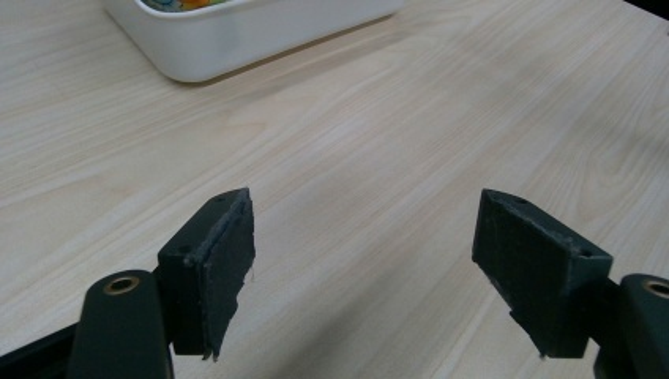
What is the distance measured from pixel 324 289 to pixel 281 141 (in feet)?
0.296

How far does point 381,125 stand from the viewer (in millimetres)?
219

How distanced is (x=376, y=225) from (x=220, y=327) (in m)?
0.112

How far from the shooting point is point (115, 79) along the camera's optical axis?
210 mm

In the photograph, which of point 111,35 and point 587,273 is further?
point 111,35

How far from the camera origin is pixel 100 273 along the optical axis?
144mm

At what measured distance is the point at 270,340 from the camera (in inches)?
5.43

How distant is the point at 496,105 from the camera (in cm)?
24.8

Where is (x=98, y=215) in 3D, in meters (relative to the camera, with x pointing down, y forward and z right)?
(0.012, 0.158, -0.110)

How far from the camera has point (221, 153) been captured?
0.188 meters

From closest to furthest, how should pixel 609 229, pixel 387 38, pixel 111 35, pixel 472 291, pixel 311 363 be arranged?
pixel 311 363 → pixel 472 291 → pixel 609 229 → pixel 111 35 → pixel 387 38

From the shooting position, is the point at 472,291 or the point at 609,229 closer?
the point at 472,291

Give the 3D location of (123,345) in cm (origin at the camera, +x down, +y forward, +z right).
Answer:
(2.3, 5.1, -3.2)

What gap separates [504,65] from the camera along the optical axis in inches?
11.05

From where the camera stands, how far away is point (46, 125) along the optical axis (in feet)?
0.603

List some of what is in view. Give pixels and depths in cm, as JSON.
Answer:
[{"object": "white bin", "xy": [237, 30], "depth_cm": 19.4}]

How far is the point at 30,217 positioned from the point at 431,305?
186 millimetres

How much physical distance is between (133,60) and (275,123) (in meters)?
0.107
